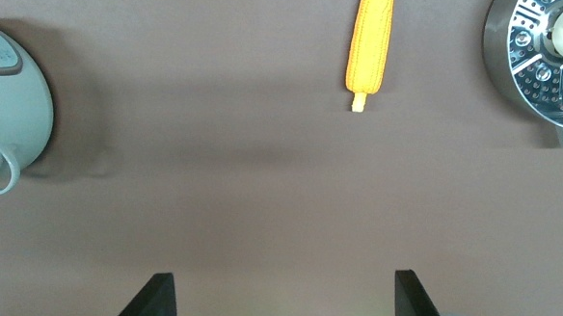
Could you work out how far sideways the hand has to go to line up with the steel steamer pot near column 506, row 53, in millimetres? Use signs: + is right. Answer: 248
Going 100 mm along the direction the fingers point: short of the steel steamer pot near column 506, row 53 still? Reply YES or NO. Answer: YES.
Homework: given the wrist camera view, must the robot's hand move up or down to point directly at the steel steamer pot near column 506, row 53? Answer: up
